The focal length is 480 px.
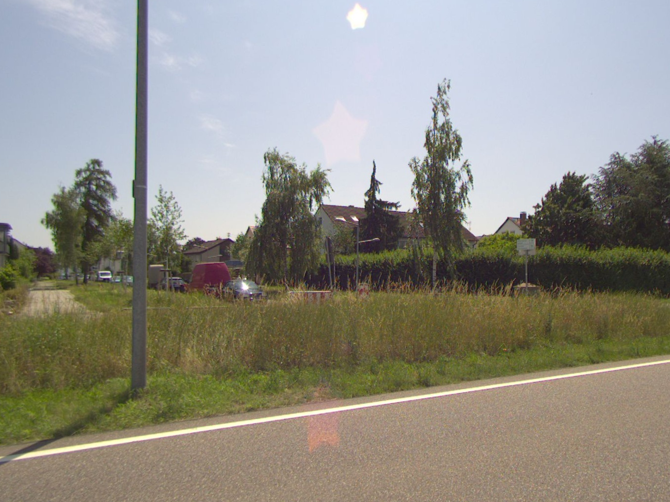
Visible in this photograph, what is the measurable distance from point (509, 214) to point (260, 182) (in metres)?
45.0

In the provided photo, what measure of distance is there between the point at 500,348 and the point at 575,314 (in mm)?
2852

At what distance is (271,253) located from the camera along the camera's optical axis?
133 feet

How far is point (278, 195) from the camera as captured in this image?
39.0 metres

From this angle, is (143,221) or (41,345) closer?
(41,345)

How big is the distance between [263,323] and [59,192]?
171ft

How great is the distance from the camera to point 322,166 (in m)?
42.3

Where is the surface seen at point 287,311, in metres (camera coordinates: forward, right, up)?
(7.84, -0.77, -0.95)

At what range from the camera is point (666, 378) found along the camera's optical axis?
6471 mm

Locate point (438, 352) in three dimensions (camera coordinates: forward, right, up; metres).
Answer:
(7.94, 1.72, -1.62)

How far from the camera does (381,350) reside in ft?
25.1

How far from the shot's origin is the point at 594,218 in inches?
1730

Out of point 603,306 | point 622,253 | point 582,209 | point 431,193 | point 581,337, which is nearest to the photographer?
point 581,337

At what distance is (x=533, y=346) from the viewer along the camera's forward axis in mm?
8703

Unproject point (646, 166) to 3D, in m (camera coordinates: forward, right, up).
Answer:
(38.19, 24.99, 6.51)

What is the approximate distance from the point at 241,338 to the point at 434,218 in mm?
21291

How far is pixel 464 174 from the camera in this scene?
1045 inches

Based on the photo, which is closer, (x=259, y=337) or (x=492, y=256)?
(x=259, y=337)

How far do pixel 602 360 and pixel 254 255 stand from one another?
3293cm

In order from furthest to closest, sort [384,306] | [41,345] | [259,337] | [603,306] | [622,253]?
[622,253] → [603,306] → [384,306] → [259,337] → [41,345]

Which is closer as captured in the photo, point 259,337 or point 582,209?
point 259,337

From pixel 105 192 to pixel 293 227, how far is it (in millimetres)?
37462

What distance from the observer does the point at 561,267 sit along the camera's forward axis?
2987 cm
